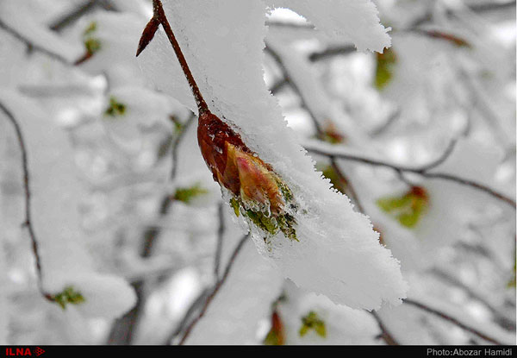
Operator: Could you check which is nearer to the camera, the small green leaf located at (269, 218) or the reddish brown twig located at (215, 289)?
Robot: The small green leaf is closest.
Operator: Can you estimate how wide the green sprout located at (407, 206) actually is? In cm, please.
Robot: Somewhere near 1.4 centimetres.
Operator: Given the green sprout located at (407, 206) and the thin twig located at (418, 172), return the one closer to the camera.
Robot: That would be the thin twig.
